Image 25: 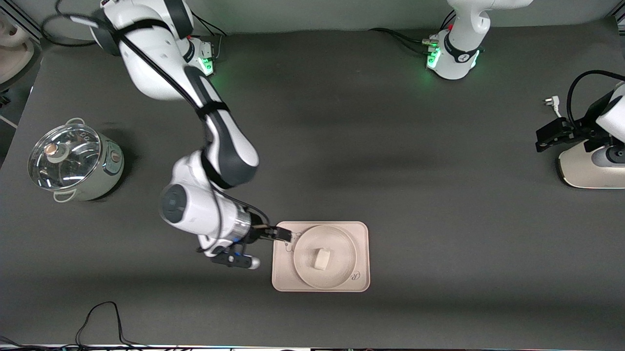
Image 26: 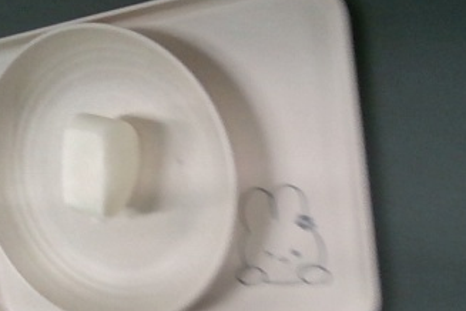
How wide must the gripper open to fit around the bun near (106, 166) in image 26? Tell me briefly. Side to side, the width of the bun near (106, 166) in image 26 is about 4.7 cm.
